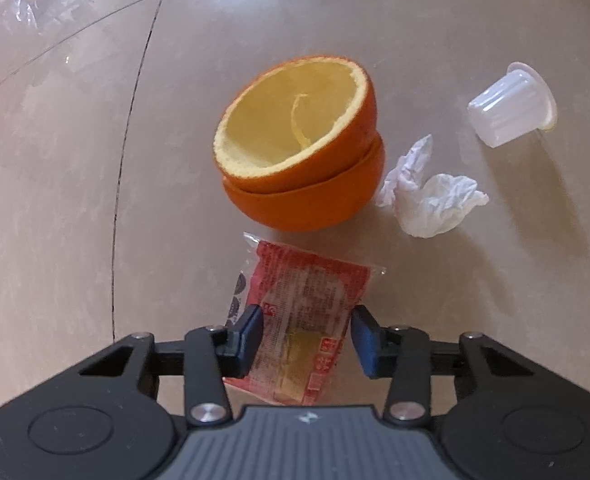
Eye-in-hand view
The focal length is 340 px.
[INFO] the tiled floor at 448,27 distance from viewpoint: 20.3 cm
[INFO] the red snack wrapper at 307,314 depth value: 14.5 cm
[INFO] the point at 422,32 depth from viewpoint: 20.6 cm
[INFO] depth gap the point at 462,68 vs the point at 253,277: 4.0 cm
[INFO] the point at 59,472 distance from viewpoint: 3.7 cm
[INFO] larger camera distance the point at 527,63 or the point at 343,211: The point at 527,63
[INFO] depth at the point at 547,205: 16.4 cm
